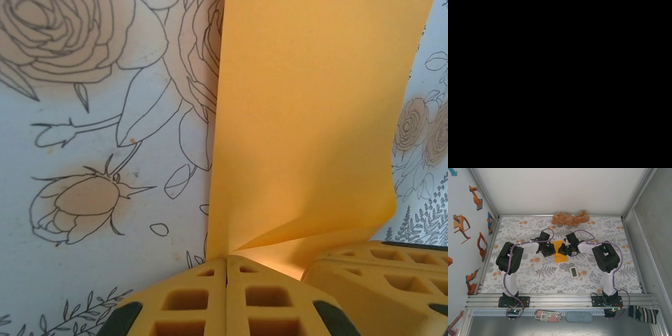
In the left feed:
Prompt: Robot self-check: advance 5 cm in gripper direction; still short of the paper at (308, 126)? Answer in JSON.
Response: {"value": false}

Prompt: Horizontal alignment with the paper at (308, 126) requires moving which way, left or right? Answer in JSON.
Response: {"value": "right"}

